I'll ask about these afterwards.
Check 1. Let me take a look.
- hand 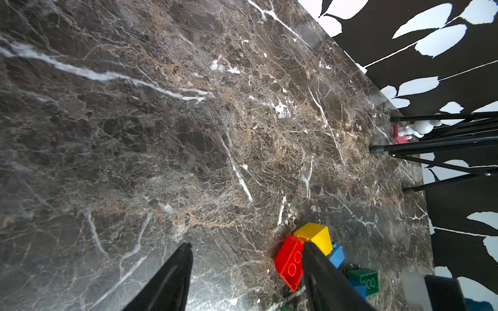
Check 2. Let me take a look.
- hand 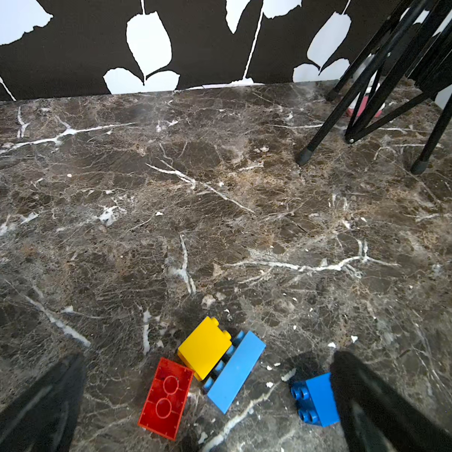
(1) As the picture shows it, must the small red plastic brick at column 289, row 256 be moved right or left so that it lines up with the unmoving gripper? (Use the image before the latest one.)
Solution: Left
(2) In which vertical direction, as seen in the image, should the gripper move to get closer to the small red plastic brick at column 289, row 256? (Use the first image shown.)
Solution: Down
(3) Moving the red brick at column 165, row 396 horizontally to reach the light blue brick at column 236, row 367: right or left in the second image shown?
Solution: Right
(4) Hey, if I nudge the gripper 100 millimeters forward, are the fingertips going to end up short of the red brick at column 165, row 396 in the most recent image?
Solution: Nope
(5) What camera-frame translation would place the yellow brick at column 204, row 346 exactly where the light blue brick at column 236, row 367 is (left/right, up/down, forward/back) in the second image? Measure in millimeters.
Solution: Right by 27 millimeters, down by 14 millimeters and back by 6 millimeters
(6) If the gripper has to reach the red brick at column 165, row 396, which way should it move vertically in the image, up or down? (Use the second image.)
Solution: Down
